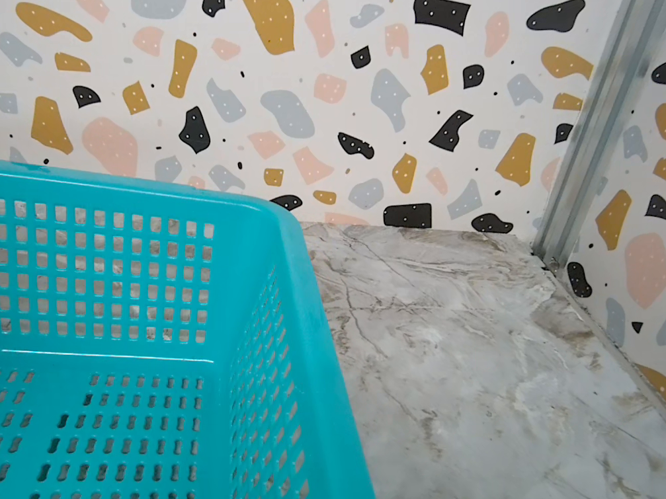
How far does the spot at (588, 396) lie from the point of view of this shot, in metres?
0.314 metres.
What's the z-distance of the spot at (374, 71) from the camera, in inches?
17.7 inches.
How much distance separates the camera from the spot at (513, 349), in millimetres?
347 millimetres.
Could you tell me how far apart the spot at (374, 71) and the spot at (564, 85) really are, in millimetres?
192 millimetres.
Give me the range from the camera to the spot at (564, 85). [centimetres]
46.9 centimetres.
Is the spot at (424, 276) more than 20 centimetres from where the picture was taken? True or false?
True.
